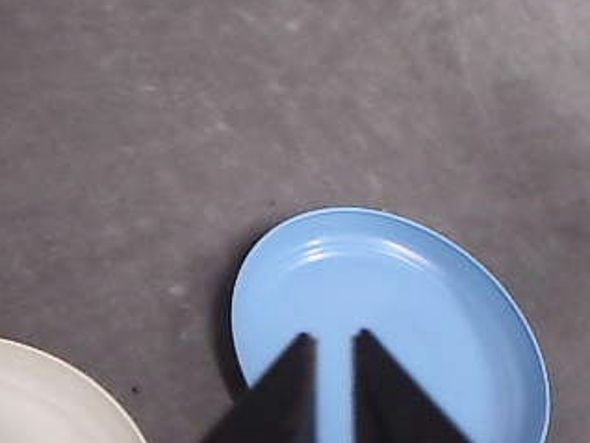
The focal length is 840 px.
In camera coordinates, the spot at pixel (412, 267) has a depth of 56.1 cm.
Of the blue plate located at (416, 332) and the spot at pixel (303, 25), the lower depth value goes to the blue plate located at (416, 332).
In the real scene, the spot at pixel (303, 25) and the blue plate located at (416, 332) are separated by 31.8 cm, point to point.
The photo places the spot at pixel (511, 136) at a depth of 72.1 cm.
